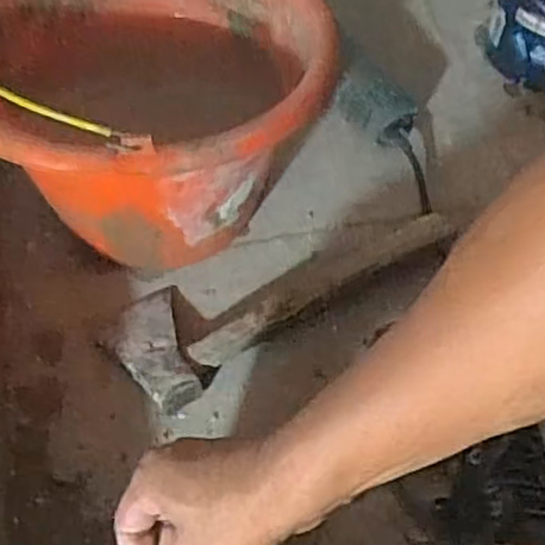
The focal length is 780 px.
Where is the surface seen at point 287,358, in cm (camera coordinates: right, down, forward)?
(1.2, 7.1, 64.0)

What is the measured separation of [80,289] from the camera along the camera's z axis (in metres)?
0.682

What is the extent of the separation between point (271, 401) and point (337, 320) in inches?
3.40

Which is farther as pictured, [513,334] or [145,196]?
[145,196]

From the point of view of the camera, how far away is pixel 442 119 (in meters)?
0.807

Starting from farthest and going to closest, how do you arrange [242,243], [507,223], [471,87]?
[471,87] > [242,243] > [507,223]

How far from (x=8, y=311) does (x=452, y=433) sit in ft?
1.350

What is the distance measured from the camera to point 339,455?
0.377 m

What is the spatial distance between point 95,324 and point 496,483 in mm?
349

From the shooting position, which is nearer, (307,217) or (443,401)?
(443,401)

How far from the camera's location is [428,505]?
498 millimetres

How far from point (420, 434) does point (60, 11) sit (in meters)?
0.497

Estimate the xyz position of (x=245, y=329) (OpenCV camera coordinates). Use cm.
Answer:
(-2.2, 4.6, 63.8)

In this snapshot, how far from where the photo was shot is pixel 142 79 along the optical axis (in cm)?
73.1

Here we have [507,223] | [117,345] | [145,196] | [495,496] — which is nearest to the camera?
[507,223]

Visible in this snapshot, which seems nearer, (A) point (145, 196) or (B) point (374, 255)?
(A) point (145, 196)

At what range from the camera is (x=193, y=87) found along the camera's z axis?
73.5 centimetres

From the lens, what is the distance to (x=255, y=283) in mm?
698

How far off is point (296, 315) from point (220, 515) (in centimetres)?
25.7

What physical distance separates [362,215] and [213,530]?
39.6cm

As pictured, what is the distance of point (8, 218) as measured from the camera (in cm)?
70.0

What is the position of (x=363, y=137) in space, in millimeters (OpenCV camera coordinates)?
(91, -135, 780)

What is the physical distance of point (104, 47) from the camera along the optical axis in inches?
27.83
